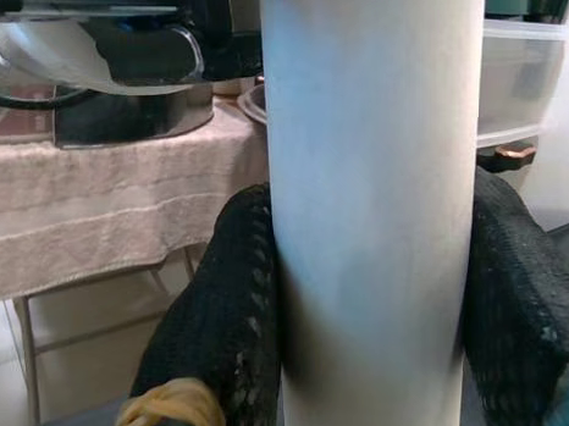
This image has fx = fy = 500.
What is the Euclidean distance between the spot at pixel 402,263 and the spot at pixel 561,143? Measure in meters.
Approx. 0.724 m.
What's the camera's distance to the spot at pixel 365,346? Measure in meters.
Approx. 0.072 m.
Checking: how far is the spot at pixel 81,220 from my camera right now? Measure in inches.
Approx. 28.1 in.
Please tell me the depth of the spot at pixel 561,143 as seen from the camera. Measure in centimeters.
Approx. 67.1 cm.
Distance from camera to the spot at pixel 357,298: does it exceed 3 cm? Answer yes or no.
Yes.
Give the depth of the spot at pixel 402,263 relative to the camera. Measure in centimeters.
Approx. 6.6 cm.
